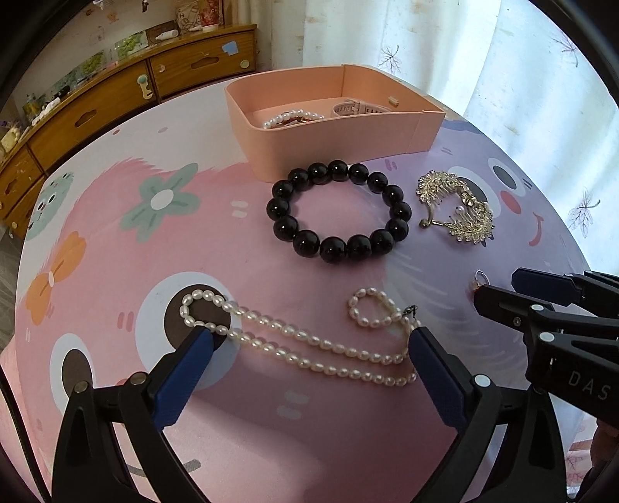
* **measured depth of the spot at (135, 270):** 12.9 cm
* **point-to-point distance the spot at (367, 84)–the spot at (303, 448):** 34.1 cm
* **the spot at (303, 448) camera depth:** 9.1 cm
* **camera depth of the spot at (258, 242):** 14.3 cm
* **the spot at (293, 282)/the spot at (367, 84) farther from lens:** the spot at (367, 84)
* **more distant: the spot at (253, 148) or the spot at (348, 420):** the spot at (253, 148)
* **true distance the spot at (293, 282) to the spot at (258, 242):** 3.4 cm
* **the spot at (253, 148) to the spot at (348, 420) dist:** 17.3 cm
